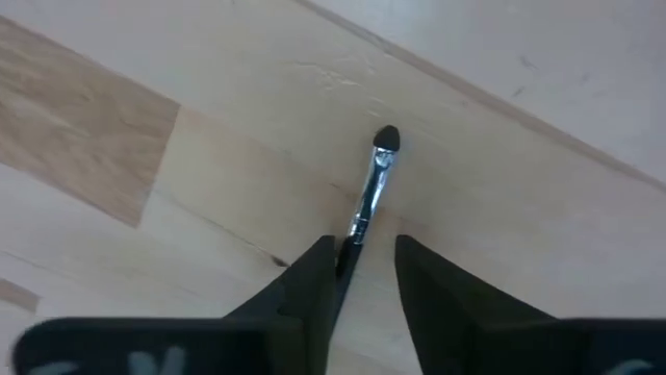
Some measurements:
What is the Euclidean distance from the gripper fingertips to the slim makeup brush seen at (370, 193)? 1.9 centimeters from the fingertips.
